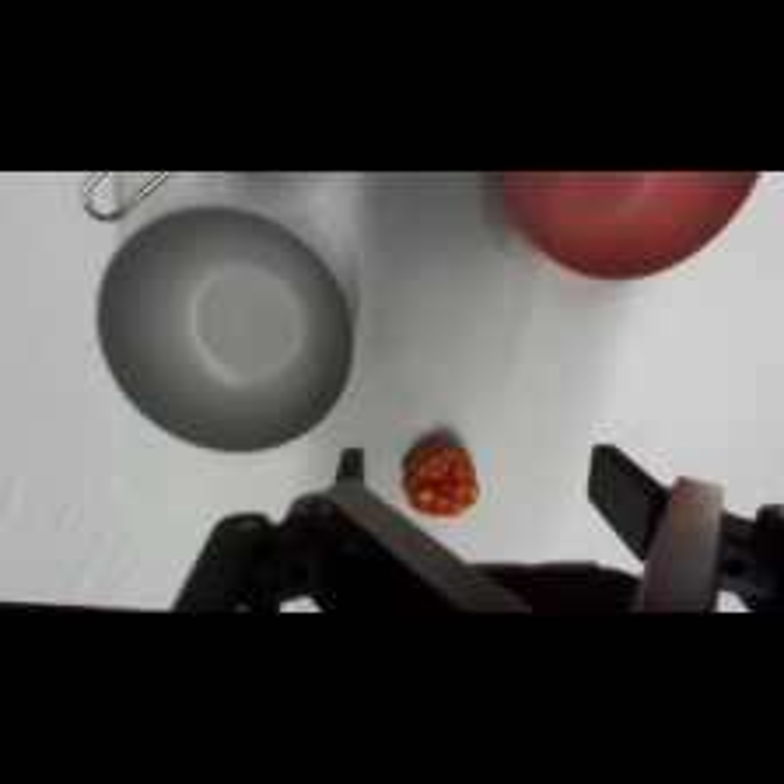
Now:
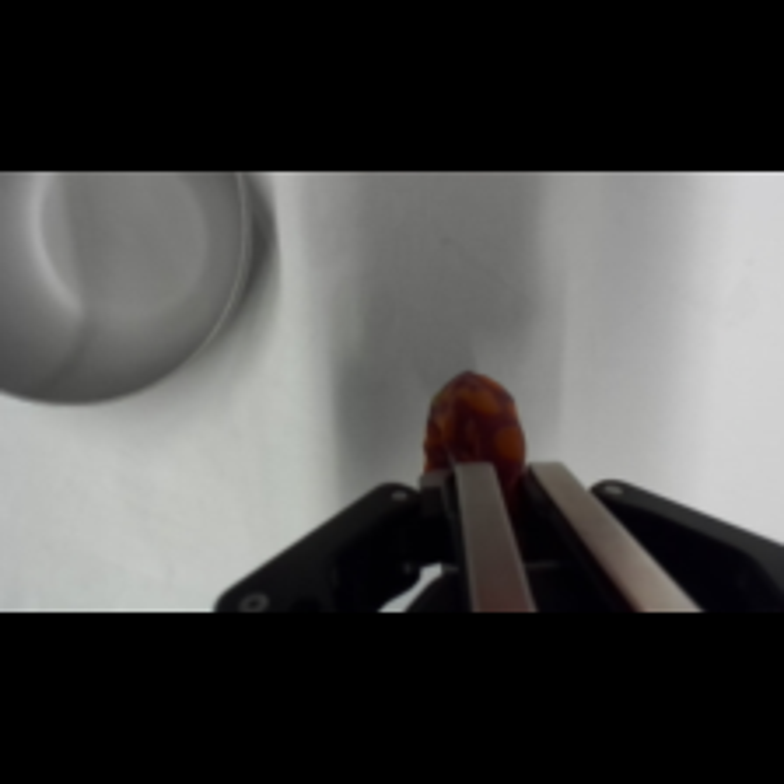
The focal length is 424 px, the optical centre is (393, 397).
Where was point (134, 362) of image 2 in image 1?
[247, 412]
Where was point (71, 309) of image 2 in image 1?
[204, 366]
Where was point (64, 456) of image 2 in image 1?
[178, 456]
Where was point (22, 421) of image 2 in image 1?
[153, 430]
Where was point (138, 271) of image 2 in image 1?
[254, 348]
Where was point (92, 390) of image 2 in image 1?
[227, 436]
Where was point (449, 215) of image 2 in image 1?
[469, 347]
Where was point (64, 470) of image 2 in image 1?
[176, 465]
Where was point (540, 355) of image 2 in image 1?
[509, 440]
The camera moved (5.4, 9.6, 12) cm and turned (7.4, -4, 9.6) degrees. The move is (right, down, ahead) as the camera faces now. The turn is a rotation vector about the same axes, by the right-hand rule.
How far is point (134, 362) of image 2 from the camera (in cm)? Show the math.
In image 1: (247, 412)
Lens distortion: small
Corrected for the turn = (247, 412) rotated by (-7.4, 4, -9.6) degrees = (286, 488)
Parallax in x = 286 − 134 = 152 px
Pixels from centre = 286 − 393 = -107 px
Depth = (focal length × move right − pixels from centre × move ahead) / parallax = (424 × 5.4 − (-107) × 12) / 152 = (2289.6 − (-1284)) / 152 = 3573.6 / 152 = 23.5 cm
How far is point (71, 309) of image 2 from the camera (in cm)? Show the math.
In image 1: (204, 366)
Lens distortion: small
Corrected for the turn = (204, 366) rotated by (-7.4, 4, -9.6) degrees = (240, 449)
Parallax in x = 240 − 71 = 169 px
Pixels from centre = 240 − 393 = -153 px
Depth = (focal length × move right − pixels from centre × move ahead) / parallax = (424 × 5.4 − (-153) × 12) / 169 = (2289.6 − (-1836)) / 169 = 4125.6 / 169 = 24.4 cm
